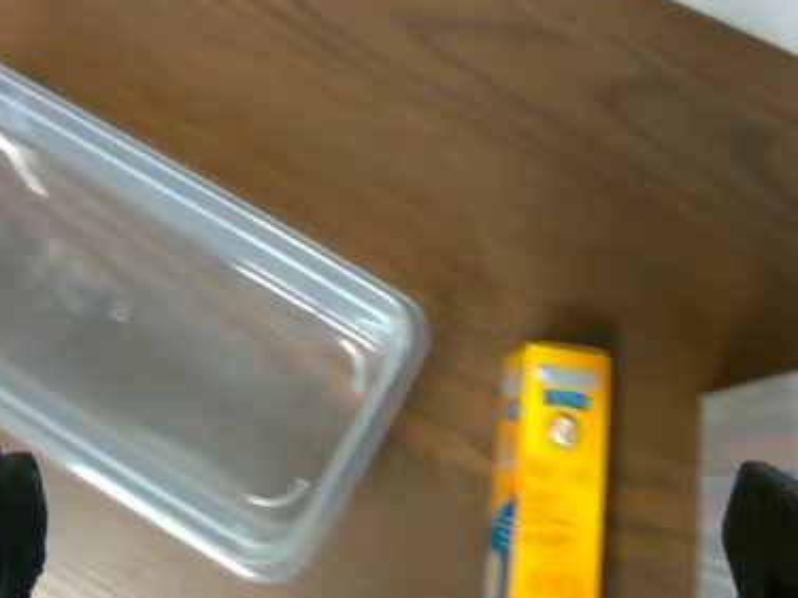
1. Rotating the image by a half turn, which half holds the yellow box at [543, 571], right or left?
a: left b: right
a
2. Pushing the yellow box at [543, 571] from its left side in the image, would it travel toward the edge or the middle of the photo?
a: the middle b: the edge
b
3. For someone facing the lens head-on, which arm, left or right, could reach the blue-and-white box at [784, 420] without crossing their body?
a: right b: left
b
